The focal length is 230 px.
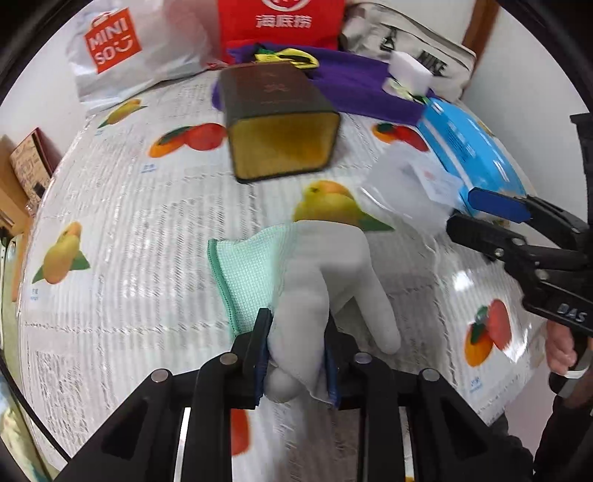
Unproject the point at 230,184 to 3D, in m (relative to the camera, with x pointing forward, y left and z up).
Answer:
(0.170, 0.050, 0.058)

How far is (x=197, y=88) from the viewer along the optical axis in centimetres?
24.3

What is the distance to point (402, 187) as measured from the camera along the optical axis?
0.189 meters

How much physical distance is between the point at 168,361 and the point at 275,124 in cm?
16.2

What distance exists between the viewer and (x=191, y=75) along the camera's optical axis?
262mm

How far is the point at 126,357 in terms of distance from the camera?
108 mm

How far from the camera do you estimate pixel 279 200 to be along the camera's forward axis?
16.8 centimetres

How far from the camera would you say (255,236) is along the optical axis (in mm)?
140

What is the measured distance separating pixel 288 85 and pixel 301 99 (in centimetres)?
2.6

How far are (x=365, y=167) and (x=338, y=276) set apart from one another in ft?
0.428

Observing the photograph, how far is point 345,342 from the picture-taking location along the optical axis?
8.8 centimetres

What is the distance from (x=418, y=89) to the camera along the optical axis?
241mm

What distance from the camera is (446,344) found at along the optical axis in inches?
5.12

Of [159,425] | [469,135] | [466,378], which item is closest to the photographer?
[159,425]

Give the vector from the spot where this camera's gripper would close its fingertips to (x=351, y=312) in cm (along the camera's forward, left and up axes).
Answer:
(0.5, -3.6, 0.1)

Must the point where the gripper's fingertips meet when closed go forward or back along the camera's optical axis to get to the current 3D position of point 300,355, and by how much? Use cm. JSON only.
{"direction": "back", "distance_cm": 4.7}

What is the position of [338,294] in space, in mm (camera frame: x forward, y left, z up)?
(123, -25, -20)

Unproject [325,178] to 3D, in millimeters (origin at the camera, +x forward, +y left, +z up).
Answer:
(182, -27, 66)

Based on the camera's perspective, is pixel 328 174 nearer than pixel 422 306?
No

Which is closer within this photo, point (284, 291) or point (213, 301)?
point (284, 291)

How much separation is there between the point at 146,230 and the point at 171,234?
0.080 ft

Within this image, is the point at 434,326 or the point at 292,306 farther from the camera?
the point at 434,326

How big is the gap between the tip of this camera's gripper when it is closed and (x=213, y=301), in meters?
0.049

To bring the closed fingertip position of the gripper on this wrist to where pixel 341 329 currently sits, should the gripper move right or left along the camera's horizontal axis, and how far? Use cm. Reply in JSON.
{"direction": "right", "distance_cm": 2.9}

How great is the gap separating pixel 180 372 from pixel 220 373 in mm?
66

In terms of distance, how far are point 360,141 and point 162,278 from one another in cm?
22.2

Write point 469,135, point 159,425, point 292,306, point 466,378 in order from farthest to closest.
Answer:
point 469,135, point 466,378, point 292,306, point 159,425
